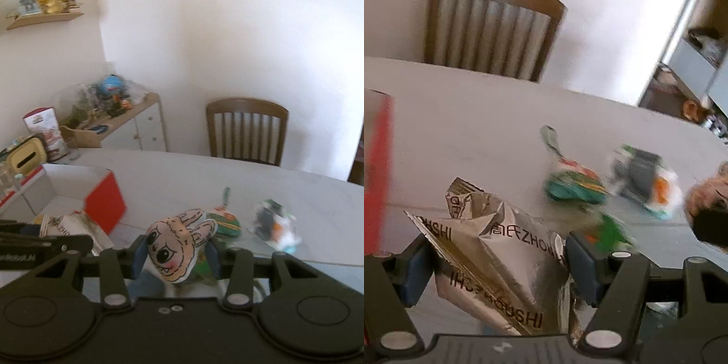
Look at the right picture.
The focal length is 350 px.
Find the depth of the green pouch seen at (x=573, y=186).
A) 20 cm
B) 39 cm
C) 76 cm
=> B
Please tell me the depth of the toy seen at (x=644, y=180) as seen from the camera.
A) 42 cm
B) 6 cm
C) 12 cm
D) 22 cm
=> A
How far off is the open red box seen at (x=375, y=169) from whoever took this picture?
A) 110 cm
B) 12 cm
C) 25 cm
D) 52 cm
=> C
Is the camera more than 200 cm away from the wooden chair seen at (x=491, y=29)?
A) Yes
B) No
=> B
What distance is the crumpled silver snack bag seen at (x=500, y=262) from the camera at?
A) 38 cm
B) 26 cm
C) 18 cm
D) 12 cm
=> D
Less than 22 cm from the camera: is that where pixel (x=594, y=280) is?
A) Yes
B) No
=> A
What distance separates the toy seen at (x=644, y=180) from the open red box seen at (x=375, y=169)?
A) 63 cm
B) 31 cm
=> B
